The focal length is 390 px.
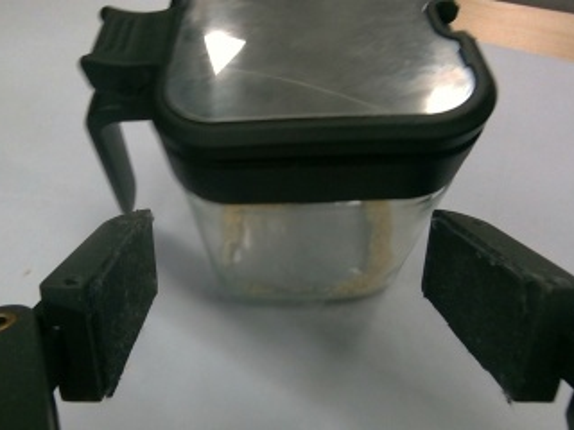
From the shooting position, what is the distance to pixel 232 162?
0.263ft

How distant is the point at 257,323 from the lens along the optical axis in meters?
0.14

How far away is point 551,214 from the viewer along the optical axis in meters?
0.17

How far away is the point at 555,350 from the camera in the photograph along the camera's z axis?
0.07 meters

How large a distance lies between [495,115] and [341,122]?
15.7 cm

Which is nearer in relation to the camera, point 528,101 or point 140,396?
point 140,396

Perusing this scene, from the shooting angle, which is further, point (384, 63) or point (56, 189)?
point (56, 189)

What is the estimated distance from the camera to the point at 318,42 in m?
0.09

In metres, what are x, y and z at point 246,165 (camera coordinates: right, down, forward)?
(-0.009, -0.010, 0.081)

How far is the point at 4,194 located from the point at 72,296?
153 millimetres

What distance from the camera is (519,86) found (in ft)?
0.69

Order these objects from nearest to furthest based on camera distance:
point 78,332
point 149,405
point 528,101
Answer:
point 78,332 < point 149,405 < point 528,101

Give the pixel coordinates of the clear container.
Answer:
(311,162)

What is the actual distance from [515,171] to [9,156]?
0.800ft

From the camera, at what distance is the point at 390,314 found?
14.5cm

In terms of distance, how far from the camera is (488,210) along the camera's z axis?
6.64 inches

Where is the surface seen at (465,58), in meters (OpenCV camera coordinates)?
(0.039, -0.034, 0.087)

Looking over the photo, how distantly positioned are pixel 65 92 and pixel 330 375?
0.21 metres
